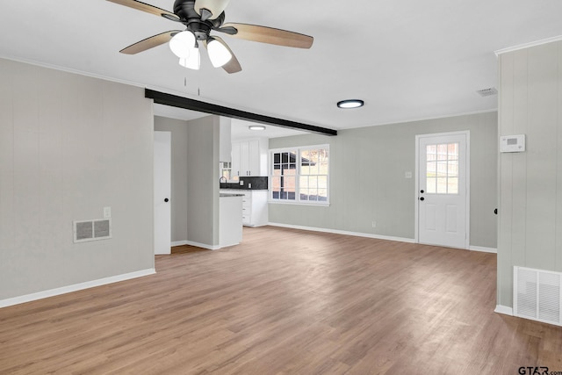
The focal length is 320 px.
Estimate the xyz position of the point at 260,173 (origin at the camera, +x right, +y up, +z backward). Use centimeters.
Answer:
(-57, 39, -884)

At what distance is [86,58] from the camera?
3184 millimetres

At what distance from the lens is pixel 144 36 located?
272 centimetres

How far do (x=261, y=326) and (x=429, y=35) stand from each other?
2.84m

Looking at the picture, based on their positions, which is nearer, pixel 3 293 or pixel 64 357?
pixel 64 357

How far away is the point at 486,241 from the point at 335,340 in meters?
4.43

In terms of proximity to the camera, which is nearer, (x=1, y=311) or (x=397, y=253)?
(x=1, y=311)

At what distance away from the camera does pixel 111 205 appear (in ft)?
12.6

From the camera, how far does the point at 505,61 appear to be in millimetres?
2977

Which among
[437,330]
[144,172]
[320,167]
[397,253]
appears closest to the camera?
[437,330]

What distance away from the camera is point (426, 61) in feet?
10.7

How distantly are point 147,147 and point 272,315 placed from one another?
2.66m

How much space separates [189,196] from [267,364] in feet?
14.5

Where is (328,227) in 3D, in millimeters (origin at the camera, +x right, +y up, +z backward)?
(1156, -954, -7715)

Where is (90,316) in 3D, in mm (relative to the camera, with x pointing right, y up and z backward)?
(-1744, -1179, -2918)

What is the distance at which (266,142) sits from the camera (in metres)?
8.92

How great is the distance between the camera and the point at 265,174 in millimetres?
8930

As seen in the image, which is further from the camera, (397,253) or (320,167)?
(320,167)

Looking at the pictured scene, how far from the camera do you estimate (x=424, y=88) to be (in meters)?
4.22

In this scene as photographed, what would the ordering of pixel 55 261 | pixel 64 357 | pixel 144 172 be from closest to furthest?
pixel 64 357, pixel 55 261, pixel 144 172

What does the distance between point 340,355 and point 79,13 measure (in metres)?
3.11

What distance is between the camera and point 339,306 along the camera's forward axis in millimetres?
3172

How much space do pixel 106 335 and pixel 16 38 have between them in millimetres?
2616
